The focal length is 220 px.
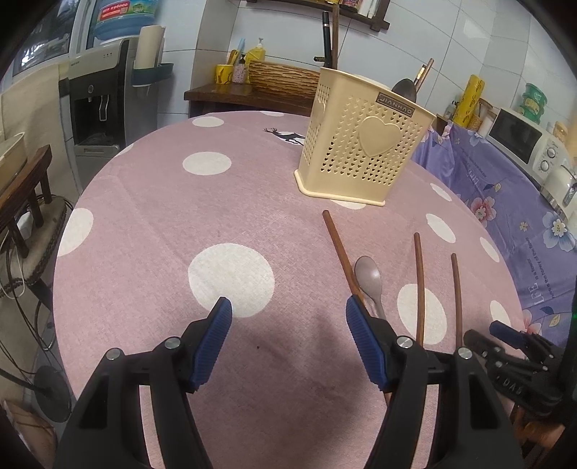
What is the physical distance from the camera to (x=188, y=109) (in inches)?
29.35

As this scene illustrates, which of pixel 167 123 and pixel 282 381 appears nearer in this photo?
pixel 282 381

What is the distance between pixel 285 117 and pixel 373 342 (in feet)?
1.866

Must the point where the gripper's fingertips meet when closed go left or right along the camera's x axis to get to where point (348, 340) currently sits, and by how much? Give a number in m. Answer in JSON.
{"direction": "right", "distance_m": 0.044}

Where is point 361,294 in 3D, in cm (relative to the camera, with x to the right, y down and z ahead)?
(6.2, 4.5, 18.0)

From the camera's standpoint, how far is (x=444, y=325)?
17.6cm

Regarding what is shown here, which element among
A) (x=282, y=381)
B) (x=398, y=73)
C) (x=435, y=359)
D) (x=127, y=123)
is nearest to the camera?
(x=435, y=359)

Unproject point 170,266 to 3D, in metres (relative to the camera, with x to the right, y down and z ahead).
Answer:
(-0.095, 0.019, 0.159)

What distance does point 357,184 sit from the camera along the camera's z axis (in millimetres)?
268

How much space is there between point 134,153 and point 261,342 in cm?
33.1

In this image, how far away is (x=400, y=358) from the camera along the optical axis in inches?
2.50

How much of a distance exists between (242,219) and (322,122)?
13.2 centimetres

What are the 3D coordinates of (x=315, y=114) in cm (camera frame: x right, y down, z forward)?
(3.1, -14.9, 22.7)

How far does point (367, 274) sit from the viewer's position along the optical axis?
18.5cm

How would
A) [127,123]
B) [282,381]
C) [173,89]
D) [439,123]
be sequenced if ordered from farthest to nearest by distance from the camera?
[439,123], [173,89], [127,123], [282,381]

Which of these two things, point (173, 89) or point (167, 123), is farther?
point (167, 123)

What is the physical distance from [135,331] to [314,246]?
0.564ft

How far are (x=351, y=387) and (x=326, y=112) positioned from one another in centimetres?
24.4

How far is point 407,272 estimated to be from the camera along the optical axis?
217 millimetres

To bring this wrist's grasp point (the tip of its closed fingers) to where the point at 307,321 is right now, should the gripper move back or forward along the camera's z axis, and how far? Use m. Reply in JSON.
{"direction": "forward", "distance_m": 0.026}

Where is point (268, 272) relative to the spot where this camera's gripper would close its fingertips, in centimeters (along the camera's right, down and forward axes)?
(-1.7, -1.0, 4.8)

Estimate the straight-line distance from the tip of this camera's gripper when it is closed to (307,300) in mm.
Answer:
42

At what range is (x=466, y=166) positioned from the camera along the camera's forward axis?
2.462ft

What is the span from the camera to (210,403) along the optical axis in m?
0.100

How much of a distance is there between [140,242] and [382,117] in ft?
0.890

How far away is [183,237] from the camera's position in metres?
0.181

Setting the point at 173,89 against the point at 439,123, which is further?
the point at 439,123
